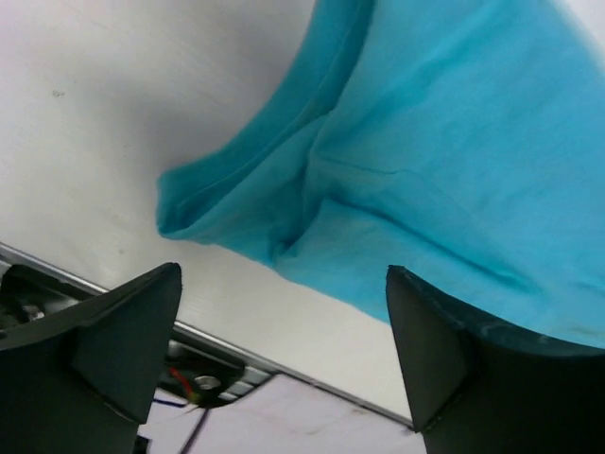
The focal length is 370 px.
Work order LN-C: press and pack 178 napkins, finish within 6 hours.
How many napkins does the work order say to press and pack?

178 napkins

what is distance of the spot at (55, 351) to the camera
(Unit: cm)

7.4

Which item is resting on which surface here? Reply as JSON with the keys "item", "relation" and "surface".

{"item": "blue cloth", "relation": "on", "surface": "white tabletop"}

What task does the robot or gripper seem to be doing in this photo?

Handling or folding a cloth

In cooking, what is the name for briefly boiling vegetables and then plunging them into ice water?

Blanching

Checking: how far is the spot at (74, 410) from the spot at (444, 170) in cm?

17.7

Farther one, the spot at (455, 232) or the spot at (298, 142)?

spot at (455, 232)

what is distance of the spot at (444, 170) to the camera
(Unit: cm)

18.6

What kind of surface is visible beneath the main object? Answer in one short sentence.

It is a plain, pale, smooth flat surface.

